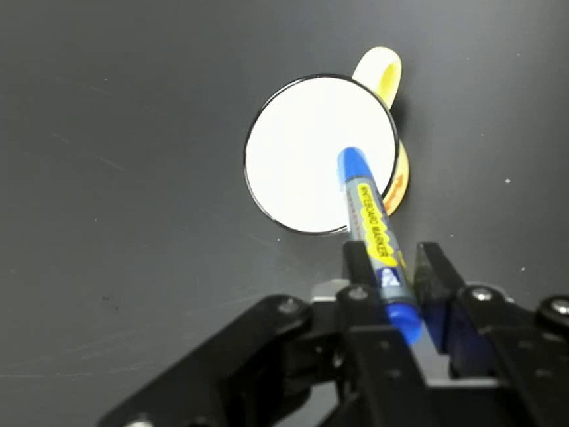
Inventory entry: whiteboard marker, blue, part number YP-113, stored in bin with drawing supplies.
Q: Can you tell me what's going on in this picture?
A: A black gripper is holding a whiteboard marker with blue ends over a round white shape with a dark rim. A pale, yellowish handle sticks out beside the round shape, much like a mug's. Everything is seen from above against a dark grey surface.
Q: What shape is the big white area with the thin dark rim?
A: Round, like a circle
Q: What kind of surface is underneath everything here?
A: It's a plain dark grey surface with a few light scratches and specks.
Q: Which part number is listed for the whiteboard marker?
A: YP-113
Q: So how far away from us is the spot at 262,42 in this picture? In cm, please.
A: 39.6 cm, roughly.
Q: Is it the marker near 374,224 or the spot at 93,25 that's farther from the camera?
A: It's the spot at 93,25.
